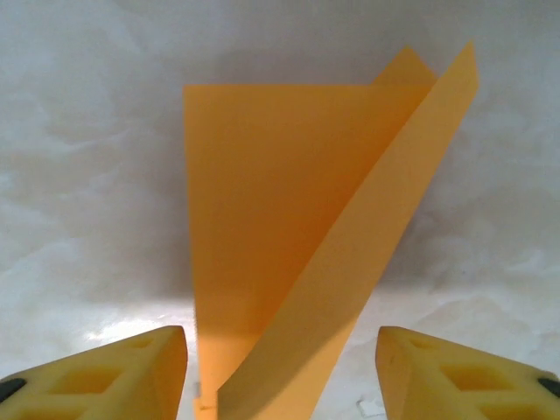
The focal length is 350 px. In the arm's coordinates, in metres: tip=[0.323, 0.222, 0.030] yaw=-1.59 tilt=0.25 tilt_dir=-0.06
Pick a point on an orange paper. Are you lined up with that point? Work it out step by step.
Orange paper: at (310, 177)
Going straight down, the gripper lands at: (282, 343)
Gap right in the image ≈ 0.007 m
Gap up in the image ≈ 0.044 m
Image right, in the arm's axes = (cos(yaw), sin(yaw)) = (cos(-1.59), sin(-1.59)) = (-0.019, -1.000)
Image up, in the arm's axes = (-sin(yaw), cos(yaw)) = (1.000, -0.019)
Move = gap right · image right + gap up · image up = 0.007 · (-0.019, -1.000) + 0.044 · (1.000, -0.019) = (0.044, -0.008) m
Goal = tip + move = (0.323, 0.222) + (0.044, -0.008) = (0.367, 0.214) m
Length of the move = √(0.044² + (-0.008)²) = 0.045 m
Lined up (within 0.02 m)? 0.045 ≥ 0.02, so no
